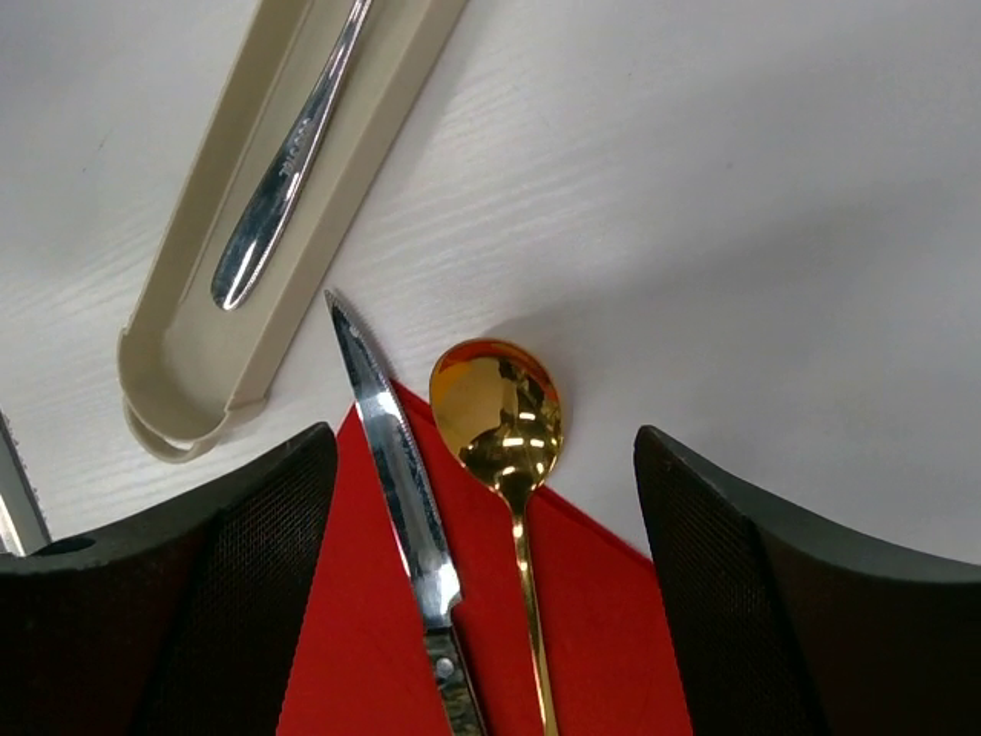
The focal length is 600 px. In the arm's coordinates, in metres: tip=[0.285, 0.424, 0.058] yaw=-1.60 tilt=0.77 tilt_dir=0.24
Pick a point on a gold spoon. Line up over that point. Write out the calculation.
Gold spoon: pixel (492, 394)
Going straight down, the gripper lands at: (500, 422)
Error right in the image ≈ -0.002 m
Error up in the image ≈ 0.008 m
Image right, in the arm's axes = (cos(yaw), sin(yaw)) = (cos(-1.60), sin(-1.60)) = (-0.029, -1.000)
Image up, in the arm's axes = (-sin(yaw), cos(yaw)) = (1.000, -0.029)
Move = error right × image right + error up × image up = -0.002 × (-0.029, -1.000) + 0.008 × (1.000, -0.029) = (0.008, 0.002) m
Target = tip + move = (0.285, 0.424) + (0.008, 0.002) = (0.293, 0.426) m
Distance to move = √(0.008² + 0.002²) = 0.008 m
Lined up to begin with (within 0.02 m)? 0.008 < 0.02, so yes
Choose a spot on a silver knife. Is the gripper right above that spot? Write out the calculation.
Silver knife: pixel (414, 512)
Going straight down, the gripper lands at: (500, 422)
Error right in the image ≈ -0.033 m
Error up in the image ≈ -0.037 m
Image right, in the arm's axes = (cos(yaw), sin(yaw)) = (cos(-1.60), sin(-1.60)) = (-0.029, -1.000)
Image up, in the arm's axes = (-sin(yaw), cos(yaw)) = (1.000, -0.029)
Move = error right × image right + error up × image up = -0.033 × (-0.029, -1.000) + (-0.037) × (1.000, -0.029) = (-0.036, 0.034) m
Target = tip + move = (0.285, 0.424) + (-0.036, 0.034) = (0.249, 0.458) m
Distance to move = √((-0.036)² + 0.034²) = 0.050 m
Lined up (within 0.02 m)? 0.050 ≥ 0.02, so no
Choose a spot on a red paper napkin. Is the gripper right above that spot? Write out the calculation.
Red paper napkin: pixel (362, 678)
Going straight down, the gripper lands at: (500, 422)
Error right in the image ≈ -0.057 m
Error up in the image ≈ -0.106 m
Image right, in the arm's axes = (cos(yaw), sin(yaw)) = (cos(-1.60), sin(-1.60)) = (-0.029, -1.000)
Image up, in the arm's axes = (-sin(yaw), cos(yaw)) = (1.000, -0.029)
Move = error right × image right + error up × image up = -0.057 × (-0.029, -1.000) + (-0.106) × (1.000, -0.029) = (-0.104, 0.060) m
Target = tip + move = (0.285, 0.424) + (-0.104, 0.060) = (0.181, 0.484) m
Distance to move = √((-0.104)² + 0.060²) = 0.120 m
Lined up (within 0.02 m)? 0.120 ≥ 0.02, so no
